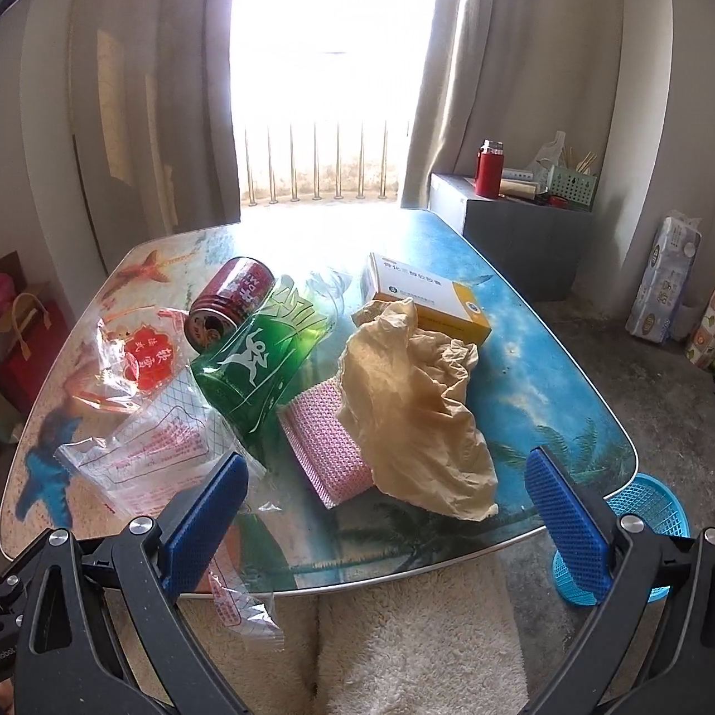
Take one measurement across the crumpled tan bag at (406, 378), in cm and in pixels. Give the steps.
Physical size ≈ 12.2 cm
Opposite edges: (395, 301), (426, 510)
Apparent size = √((426 − 395)² + (510 − 301)²) = 211 px
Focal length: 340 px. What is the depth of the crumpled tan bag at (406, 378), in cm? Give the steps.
Distance from the camera = focal length × physical size / apparent size = 340 × 12.2 / 211 = 19.7 cm
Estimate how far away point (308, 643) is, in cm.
14.6
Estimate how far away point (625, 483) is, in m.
0.214
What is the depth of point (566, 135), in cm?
99.8
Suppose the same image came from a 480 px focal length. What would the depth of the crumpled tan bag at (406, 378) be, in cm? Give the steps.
Distance from the camera = focal length × physical size / apparent size = 480 × 12.2 / 211 = 27.8 cm
